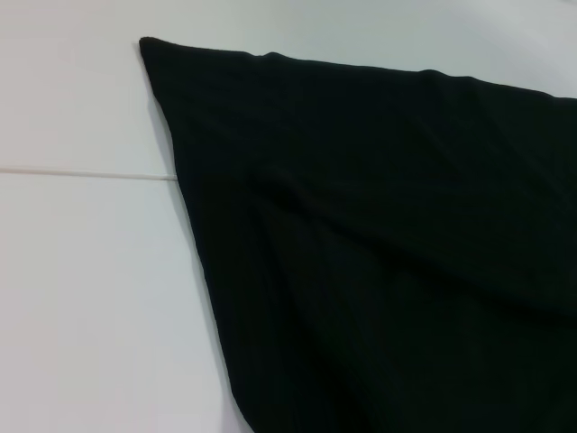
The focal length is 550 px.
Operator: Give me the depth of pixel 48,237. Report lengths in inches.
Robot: 10.4 in
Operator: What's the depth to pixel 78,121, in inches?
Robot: 13.4 in
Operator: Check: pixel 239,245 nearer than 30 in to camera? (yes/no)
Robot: Yes
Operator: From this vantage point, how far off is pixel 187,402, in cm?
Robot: 22.1 cm
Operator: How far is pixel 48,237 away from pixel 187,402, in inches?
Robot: 4.2 in
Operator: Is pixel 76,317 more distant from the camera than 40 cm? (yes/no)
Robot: No
